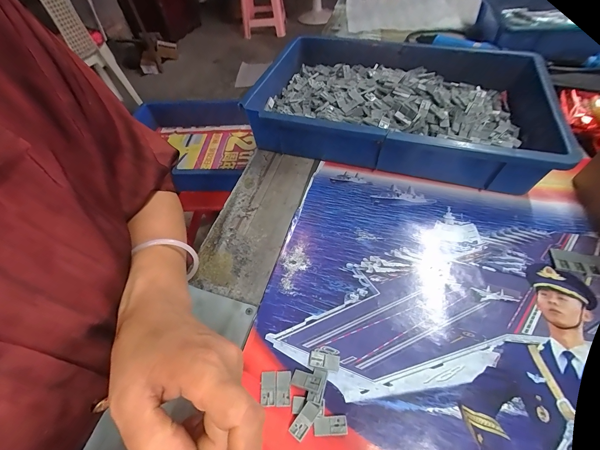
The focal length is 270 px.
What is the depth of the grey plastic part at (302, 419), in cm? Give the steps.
Edge pixels: (317, 404), (294, 437)
Real size ≈ 3.5 cm
Size in pixels = sqrt((317 - 294)^2 + (437 - 404)^2) = 40 px
Distance = focal length * real size / size in pixels = 270 * 3.5 / 40 = 23.6 cm
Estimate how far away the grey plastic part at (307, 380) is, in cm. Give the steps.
Edge pixels: (291, 377), (319, 385)
Real size ≈ 2.7 cm
Size in pixels = sqrt((319 - 291)^2 + (385 - 377)^2) = 29 px
Distance = focal length * real size / size in pixels = 270 * 2.7 / 29 = 25.1 cm
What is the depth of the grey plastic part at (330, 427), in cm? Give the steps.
Edge pixels: (313, 426), (347, 425)
Real size ≈ 2.9 cm
Size in pixels = sqrt((347 - 313)^2 + (426 - 425)^2) = 34 px
Distance = focal length * real size / size in pixels = 270 * 2.9 / 34 = 23.0 cm
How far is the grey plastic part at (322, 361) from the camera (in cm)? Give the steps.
Edge pixels: (309, 357), (339, 363)
Real size ≈ 2.9 cm
Size in pixels = sqrt((339 - 309)^2 + (363 - 357)^2) = 31 px
Distance = focal length * real size / size in pixels = 270 * 2.9 / 31 = 25.3 cm
